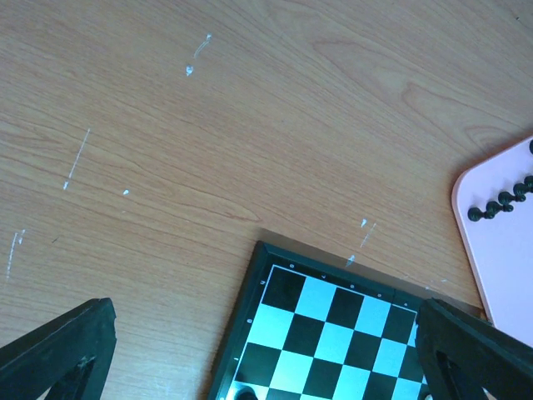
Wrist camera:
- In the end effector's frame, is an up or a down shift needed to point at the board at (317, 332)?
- Move down.
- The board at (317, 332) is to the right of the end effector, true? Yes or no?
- Yes.
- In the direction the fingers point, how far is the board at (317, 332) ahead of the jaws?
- Close to 134mm.
